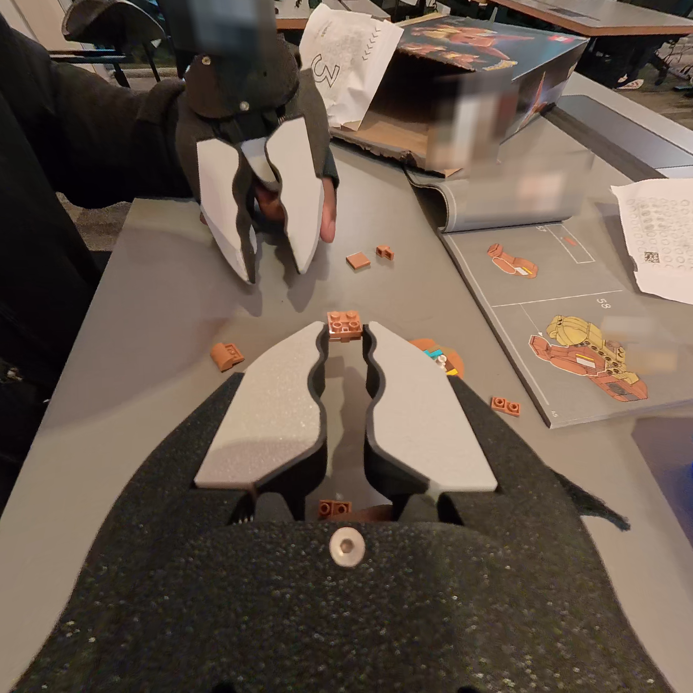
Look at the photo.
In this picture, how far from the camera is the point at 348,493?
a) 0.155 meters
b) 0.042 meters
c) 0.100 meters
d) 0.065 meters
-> a
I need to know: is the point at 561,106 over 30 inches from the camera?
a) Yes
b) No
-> b
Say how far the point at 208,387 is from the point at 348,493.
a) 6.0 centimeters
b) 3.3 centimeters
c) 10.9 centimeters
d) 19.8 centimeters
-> c
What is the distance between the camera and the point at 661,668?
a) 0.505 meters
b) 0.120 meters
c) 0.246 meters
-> b
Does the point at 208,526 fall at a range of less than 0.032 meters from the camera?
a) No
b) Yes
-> a
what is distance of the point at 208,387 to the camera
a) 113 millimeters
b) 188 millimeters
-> b
